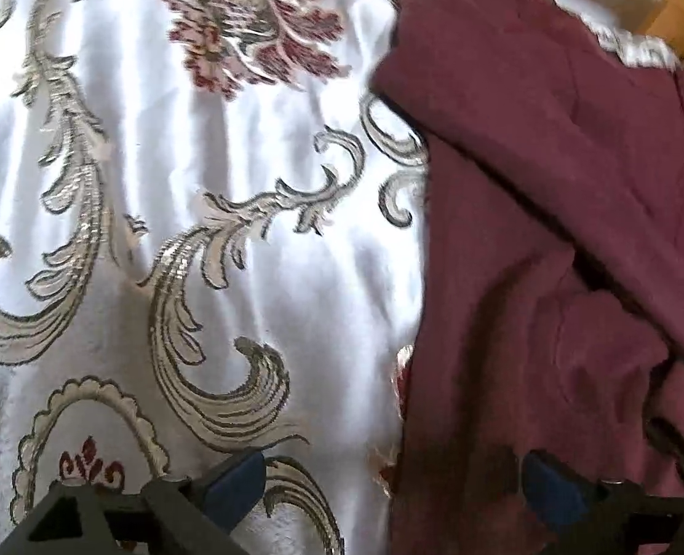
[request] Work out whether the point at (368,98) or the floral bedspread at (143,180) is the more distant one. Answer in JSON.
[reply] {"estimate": "point at (368,98)"}
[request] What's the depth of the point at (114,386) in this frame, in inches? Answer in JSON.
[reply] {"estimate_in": 5.3}
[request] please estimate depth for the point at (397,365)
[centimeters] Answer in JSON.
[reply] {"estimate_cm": 18.6}
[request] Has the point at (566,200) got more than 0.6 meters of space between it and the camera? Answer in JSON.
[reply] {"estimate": false}
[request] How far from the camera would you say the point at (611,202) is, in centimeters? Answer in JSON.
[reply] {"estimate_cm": 27.0}
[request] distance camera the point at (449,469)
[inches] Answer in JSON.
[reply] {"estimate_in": 6.3}
